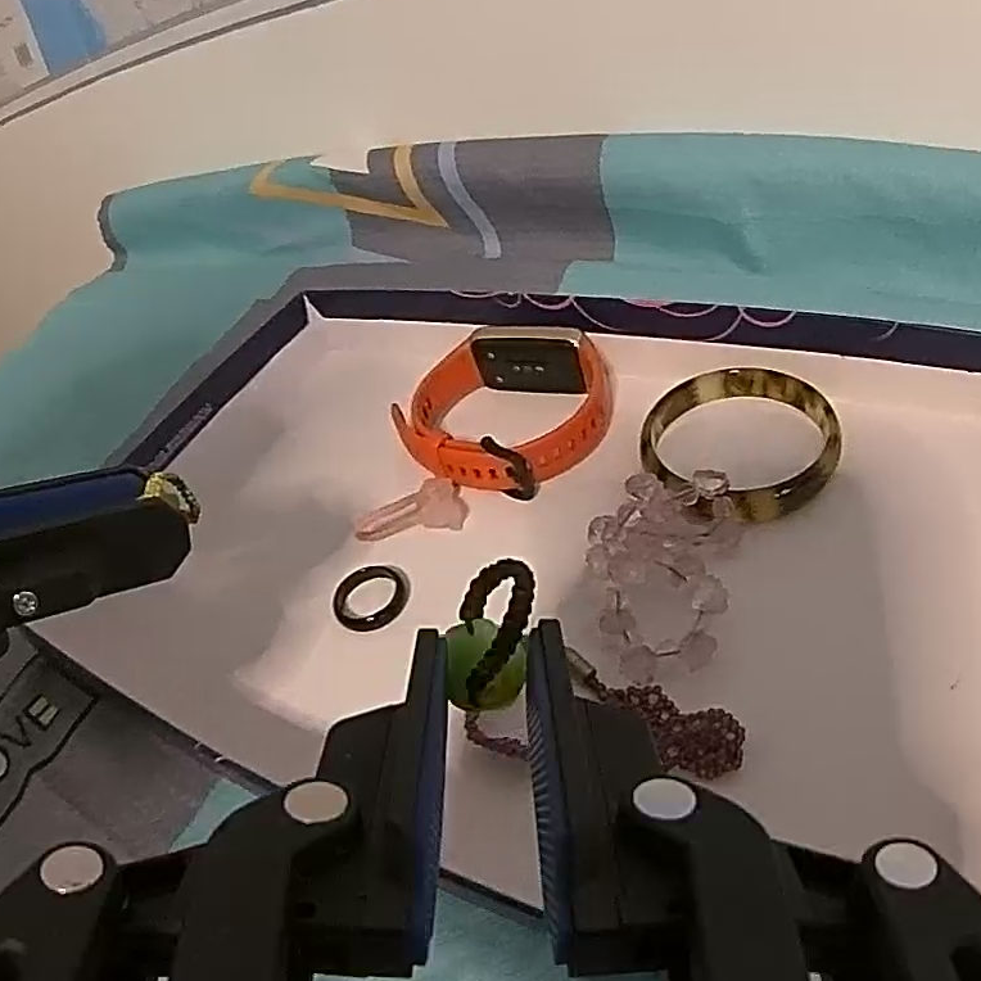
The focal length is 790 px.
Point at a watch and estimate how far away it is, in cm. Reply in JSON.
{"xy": [509, 361], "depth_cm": 27.3}
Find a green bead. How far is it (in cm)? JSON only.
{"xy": [465, 638], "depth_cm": 12.4}
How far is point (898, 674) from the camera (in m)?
0.163
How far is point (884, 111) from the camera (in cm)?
26.9
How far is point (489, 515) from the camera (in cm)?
24.0
